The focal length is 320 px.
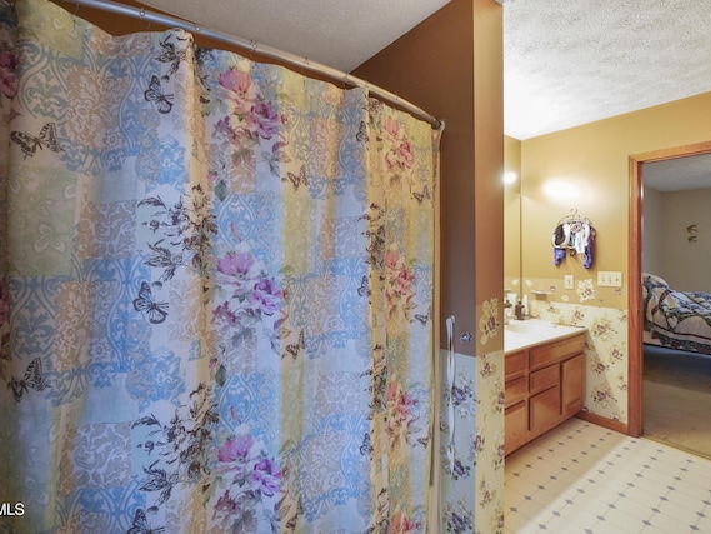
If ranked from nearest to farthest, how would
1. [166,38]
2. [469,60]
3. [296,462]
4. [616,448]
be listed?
[166,38]
[296,462]
[469,60]
[616,448]

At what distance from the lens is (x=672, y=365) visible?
152 inches

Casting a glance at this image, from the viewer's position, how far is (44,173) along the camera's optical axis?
64 centimetres

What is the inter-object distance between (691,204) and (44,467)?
755 centimetres

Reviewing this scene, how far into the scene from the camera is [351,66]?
5.85ft

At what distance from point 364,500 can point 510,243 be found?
256 centimetres

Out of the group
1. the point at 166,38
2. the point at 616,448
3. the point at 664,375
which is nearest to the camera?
the point at 166,38

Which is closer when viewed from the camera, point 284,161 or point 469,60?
point 284,161

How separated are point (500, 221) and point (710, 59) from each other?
167 cm

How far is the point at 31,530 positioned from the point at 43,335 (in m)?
0.37

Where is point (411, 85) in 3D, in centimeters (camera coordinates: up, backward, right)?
(82, -144, 26)

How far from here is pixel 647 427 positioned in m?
2.46

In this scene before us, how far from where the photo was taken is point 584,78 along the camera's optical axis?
6.26ft

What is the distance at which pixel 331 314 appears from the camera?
3.42 feet

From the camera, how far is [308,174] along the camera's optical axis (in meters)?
0.98

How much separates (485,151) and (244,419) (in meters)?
1.25

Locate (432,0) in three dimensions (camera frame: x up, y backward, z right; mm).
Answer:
(1058, -1261, 309)

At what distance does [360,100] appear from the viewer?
1.03 meters

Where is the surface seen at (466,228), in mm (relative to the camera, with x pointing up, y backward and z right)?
(151, -1234, 434)

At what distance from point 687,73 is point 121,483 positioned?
315 cm

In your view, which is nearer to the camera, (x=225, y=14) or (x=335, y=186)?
(x=335, y=186)

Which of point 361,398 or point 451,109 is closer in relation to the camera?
point 361,398

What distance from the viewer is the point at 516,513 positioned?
65.0 inches
